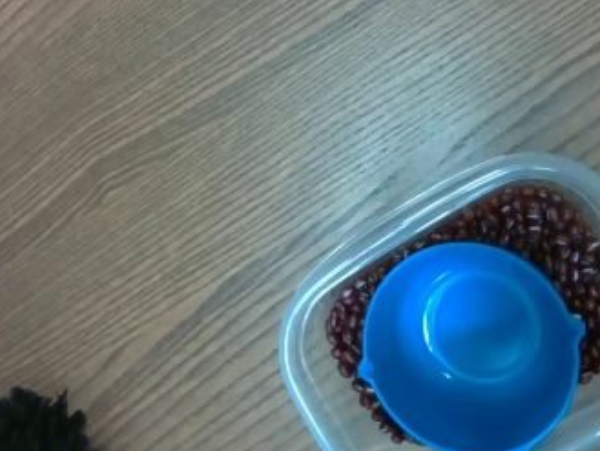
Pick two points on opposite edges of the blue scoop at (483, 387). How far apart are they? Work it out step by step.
True span: about 7.9 cm
Endpoints: (423, 441), (568, 313)
Span in pixels = sqrt((568 - 423)^2 + (441 - 313)^2) = 193 px
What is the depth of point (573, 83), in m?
0.300
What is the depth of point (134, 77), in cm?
34.8
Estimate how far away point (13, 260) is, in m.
0.366
